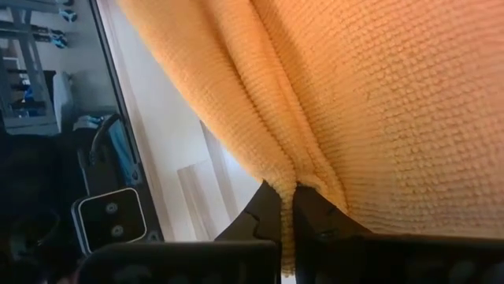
How far am I from the orange towel seen at column 343, row 90, measured at the fingertips? Answer in a sentence.
The gap between the jaw tips and the orange towel seen at column 343, row 90 is about 4.7 cm.
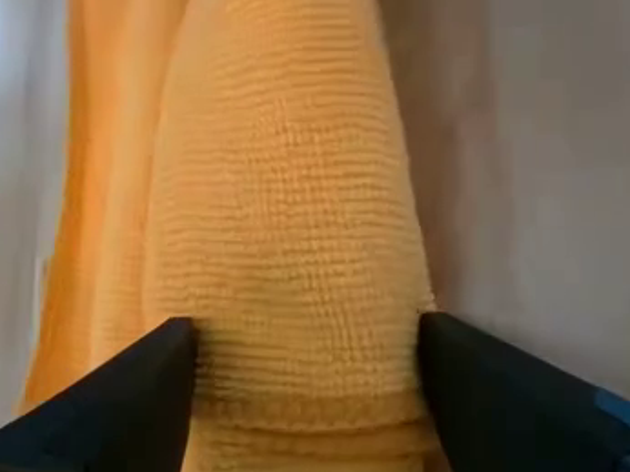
How far am I from the orange towel seen at column 237, row 226, measured at the fingertips? Answer in a sentence.
The gap between the jaw tips and the orange towel seen at column 237, row 226 is about 2.5 cm.
